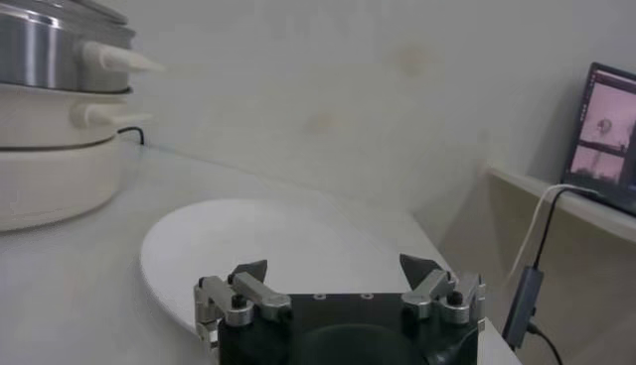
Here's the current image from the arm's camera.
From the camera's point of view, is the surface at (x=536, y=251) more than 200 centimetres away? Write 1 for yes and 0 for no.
0
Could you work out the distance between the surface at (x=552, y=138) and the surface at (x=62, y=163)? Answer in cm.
~88.8 centimetres
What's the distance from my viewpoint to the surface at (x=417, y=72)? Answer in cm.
Estimated at 68.6 centimetres.
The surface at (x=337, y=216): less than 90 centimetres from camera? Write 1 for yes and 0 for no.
1
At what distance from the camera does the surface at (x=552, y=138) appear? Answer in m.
Estimated at 0.732 metres.
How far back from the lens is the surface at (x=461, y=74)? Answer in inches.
Maybe 27.1 inches.
